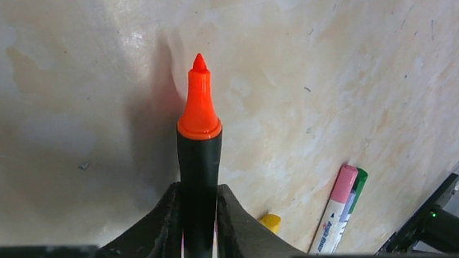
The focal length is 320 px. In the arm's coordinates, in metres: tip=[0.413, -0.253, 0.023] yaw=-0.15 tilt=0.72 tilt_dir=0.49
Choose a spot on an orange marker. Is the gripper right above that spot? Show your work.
Orange marker: pixel (200, 171)
Where the gripper would land: (190, 183)
Offset right in the picture ≈ -0.013 m, ignoring height (the point only appears right of the landing spot because of the viewpoint)
Offset up in the picture ≈ 0.025 m
Picture right, in the arm's axes = (cos(yaw), sin(yaw)) = (cos(-0.15), sin(-0.15)) = (0.989, -0.149)
Picture up, in the arm's axes = (-sin(yaw), cos(yaw)) = (0.149, 0.989)
Move = offset right · picture right + offset up · picture up = -0.013 · (0.989, -0.149) + 0.025 · (0.149, 0.989) = (-0.009, 0.027) m
New position = tip + move = (0.413, -0.253) + (-0.009, 0.027) = (0.404, -0.226) m
Length of the move = √((-0.009)² + 0.027²) = 0.028 m
Lined up (within 0.02 m)? 0.028 ≥ 0.02, so no
